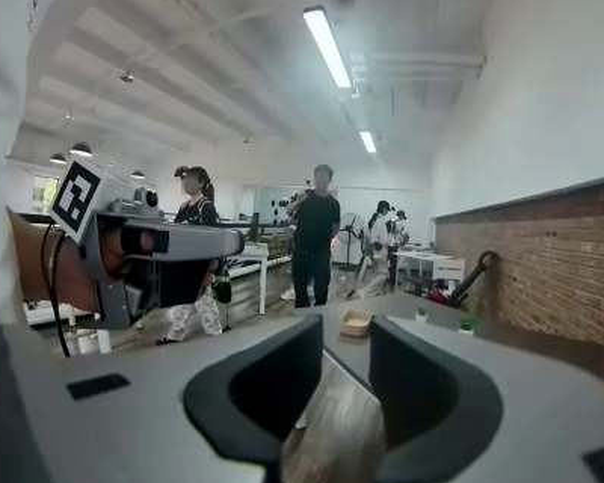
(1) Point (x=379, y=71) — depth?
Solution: About 183.5 centimeters.
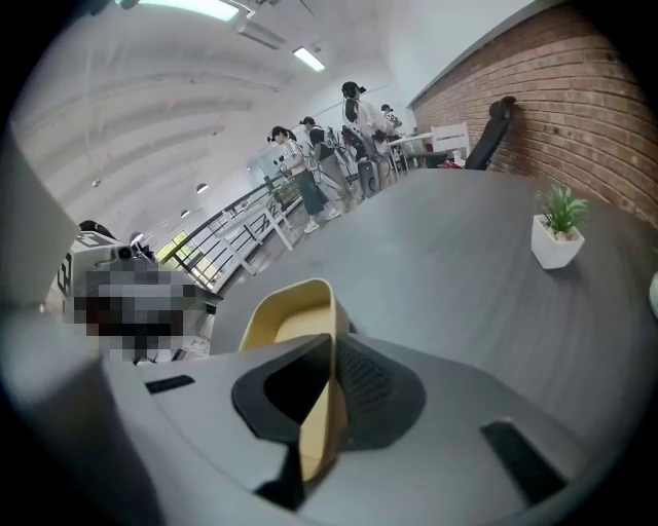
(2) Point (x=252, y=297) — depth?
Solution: About 31.0 centimeters.
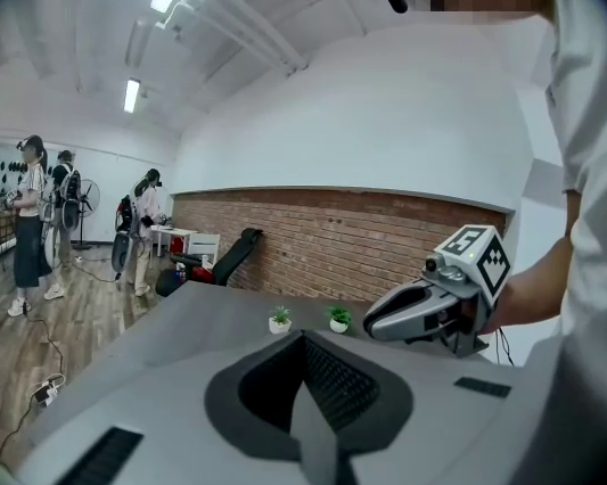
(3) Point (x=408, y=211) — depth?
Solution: About 99.9 centimeters.
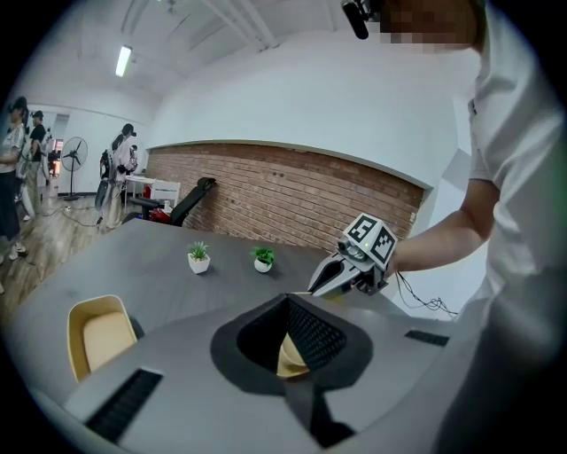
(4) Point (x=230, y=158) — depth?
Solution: About 129.2 centimeters.
